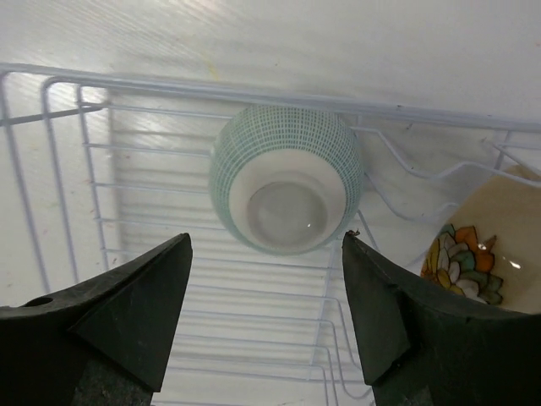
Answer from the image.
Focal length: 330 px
Tool tip moves 2 cm along its heading. Still short of the dish rack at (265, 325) afterwards? Return a boolean.
Answer:
True
What's the forward offset of the flowered bowl at (483, 257) from the fingertips along the tool axis? (Unit: cm)
Answer:
1.3 cm.
Sideways distance, fingertips to the flowered bowl at (483, 257)? (Unit: cm)
Answer:
Right 12.0 cm.
